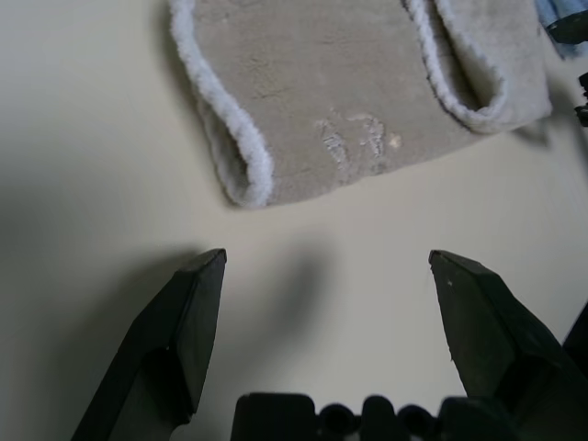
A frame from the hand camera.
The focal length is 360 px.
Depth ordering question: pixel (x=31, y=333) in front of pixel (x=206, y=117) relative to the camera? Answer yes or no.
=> Yes
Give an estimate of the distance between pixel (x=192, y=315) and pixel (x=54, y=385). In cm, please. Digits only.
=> 5.6
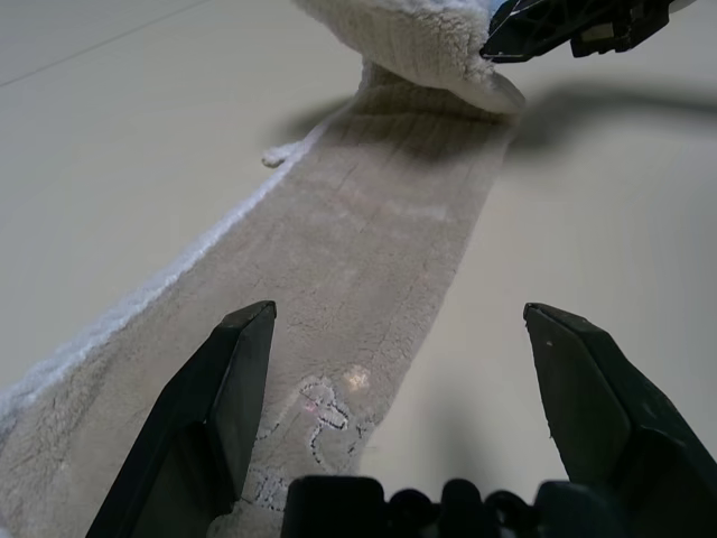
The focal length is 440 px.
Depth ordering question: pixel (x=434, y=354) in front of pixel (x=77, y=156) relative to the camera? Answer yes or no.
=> Yes
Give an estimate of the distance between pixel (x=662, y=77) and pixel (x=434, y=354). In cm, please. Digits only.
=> 37.3
